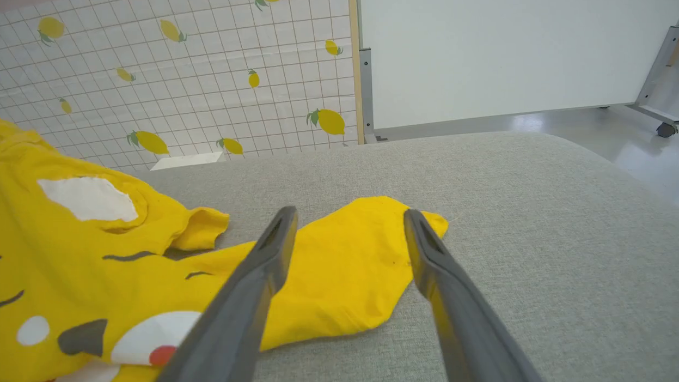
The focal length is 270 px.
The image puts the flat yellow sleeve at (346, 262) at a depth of 19.0 centimetres.
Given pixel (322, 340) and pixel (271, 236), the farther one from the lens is pixel (322, 340).
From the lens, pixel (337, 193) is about 28.1 centimetres away.
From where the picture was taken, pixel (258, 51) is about 72.0 centimetres away.
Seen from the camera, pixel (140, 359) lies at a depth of 14.1 centimetres.
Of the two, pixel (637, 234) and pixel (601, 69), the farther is pixel (601, 69).
